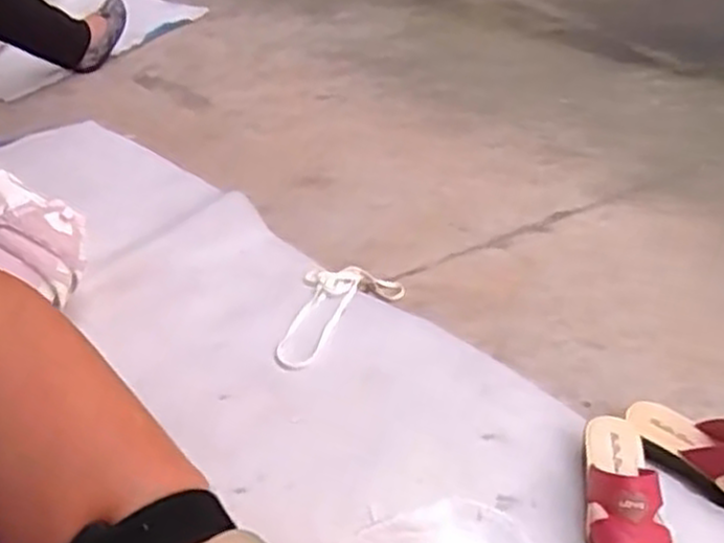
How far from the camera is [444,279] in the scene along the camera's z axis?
1.25m

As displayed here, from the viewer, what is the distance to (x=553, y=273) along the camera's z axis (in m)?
1.26

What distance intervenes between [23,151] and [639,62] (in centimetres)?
149.3

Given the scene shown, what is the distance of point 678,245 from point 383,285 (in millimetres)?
514

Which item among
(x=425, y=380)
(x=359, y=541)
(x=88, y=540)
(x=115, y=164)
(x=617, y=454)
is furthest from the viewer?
(x=115, y=164)

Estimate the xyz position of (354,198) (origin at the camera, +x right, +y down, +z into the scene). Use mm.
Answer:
(-15, -132, 1446)

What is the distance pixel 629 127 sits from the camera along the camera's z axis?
1.68 meters

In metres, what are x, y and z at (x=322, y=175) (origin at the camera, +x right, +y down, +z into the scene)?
(-0.074, -0.180, 1.494)

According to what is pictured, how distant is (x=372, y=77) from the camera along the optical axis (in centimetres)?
186.7

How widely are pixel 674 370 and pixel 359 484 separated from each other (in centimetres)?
47.1

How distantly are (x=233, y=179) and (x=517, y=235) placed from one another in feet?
1.73

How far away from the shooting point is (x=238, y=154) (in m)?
1.54

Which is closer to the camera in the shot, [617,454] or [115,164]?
[617,454]

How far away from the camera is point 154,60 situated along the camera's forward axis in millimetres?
1930

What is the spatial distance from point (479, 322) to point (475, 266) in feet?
0.46

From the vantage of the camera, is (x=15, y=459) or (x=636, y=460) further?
(x=636, y=460)

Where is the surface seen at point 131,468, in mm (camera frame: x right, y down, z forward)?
(-85, 72, 293)

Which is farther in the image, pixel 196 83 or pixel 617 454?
pixel 196 83

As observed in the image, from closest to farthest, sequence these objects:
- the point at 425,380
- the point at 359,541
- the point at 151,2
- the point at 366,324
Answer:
the point at 359,541
the point at 425,380
the point at 366,324
the point at 151,2

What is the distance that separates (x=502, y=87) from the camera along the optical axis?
186.4cm

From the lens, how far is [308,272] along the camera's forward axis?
4.116ft

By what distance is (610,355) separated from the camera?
112.4 centimetres

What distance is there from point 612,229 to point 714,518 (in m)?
0.60
